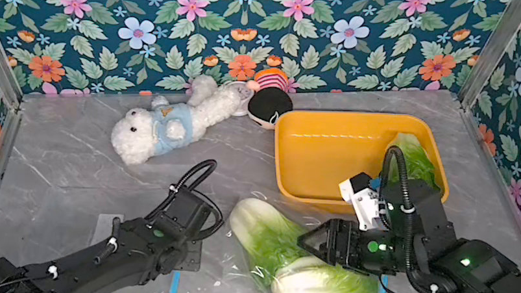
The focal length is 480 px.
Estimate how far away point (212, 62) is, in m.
1.180
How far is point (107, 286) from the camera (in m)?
0.565
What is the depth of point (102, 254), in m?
0.552
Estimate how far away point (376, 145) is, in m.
1.121
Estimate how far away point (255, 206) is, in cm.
94.5
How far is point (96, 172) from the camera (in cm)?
108.3
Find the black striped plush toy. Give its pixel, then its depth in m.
(270, 97), 1.134 m
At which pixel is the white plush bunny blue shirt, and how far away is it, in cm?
(137, 135), 104.0 cm
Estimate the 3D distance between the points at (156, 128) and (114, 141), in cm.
10.4
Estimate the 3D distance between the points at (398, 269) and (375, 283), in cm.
21.8
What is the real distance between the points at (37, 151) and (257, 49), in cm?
58.0
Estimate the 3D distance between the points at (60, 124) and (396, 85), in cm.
86.8
